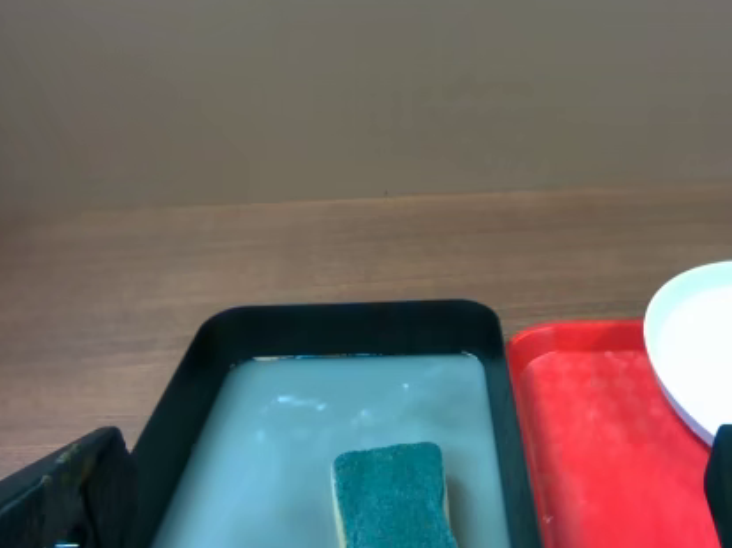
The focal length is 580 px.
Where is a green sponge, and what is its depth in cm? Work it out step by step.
Position in the image: (391, 502)
Opposite edges: (336, 521), (446, 505)
Apparent span = √((446 − 336)² + (521 − 505)²) = 111 px
Physical span ≈ 4.9 cm
Distance = focal length × physical span ÷ apparent span = 580 × 4.9 ÷ 111 = 25.6 cm
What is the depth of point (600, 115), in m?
0.595
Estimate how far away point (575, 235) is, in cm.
53.5
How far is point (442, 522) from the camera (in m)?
0.245
